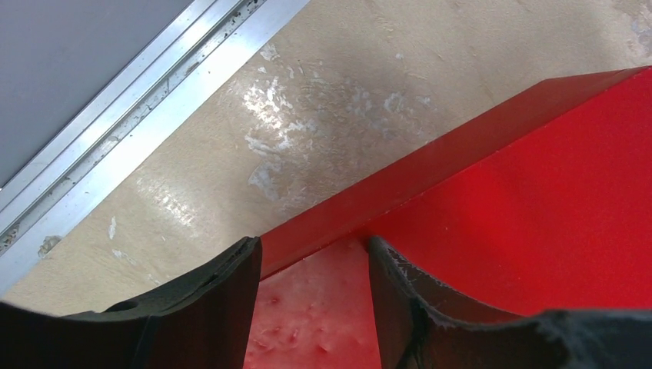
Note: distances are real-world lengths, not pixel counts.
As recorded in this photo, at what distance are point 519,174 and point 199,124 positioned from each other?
6.83 inches

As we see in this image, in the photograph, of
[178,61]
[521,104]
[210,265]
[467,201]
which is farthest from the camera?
[178,61]

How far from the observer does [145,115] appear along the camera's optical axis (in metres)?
0.206

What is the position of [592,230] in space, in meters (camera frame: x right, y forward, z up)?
(0.126, 0.158, -0.021)

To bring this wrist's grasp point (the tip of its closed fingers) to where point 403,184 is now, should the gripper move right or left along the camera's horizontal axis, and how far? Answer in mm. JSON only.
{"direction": "right", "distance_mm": 44}

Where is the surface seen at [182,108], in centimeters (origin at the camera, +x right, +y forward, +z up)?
(-9.0, 19.9, 4.8)

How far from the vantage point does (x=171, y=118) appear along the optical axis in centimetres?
20.1

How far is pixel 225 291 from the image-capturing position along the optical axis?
95mm

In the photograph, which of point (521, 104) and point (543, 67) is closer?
point (521, 104)

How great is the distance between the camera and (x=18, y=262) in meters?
0.217

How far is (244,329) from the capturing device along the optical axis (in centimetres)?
11.6

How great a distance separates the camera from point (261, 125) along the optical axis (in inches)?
7.84

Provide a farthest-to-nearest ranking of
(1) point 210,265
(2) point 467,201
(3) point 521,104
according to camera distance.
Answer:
(3) point 521,104
(2) point 467,201
(1) point 210,265

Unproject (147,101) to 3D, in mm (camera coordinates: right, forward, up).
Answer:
(-116, 207, 54)

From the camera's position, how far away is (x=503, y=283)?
0.161 metres

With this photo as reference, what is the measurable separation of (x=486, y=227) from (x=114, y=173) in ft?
0.712

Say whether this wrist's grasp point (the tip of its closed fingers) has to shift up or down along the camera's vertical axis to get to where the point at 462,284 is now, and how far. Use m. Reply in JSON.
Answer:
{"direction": "down", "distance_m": 0.022}

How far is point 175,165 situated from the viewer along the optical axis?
201 millimetres

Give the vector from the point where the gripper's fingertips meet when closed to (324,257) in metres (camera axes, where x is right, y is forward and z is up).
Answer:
(0.005, 0.001, -0.007)

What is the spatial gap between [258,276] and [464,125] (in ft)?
0.495

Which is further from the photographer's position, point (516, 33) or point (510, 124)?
point (516, 33)

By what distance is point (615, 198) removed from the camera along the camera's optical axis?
15.5 centimetres

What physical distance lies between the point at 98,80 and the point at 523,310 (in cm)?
27.7

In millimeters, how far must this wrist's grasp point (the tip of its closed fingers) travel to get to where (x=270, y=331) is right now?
48

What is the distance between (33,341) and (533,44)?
25.1 cm

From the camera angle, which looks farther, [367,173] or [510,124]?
[367,173]

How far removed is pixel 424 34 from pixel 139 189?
7.74 inches
